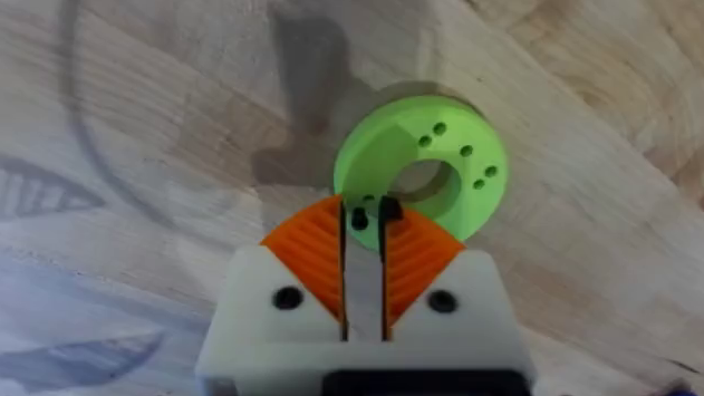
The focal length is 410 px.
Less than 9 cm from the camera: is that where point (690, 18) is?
Nope.

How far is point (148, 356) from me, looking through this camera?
27.3 cm.

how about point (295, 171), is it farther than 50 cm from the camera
Nope.

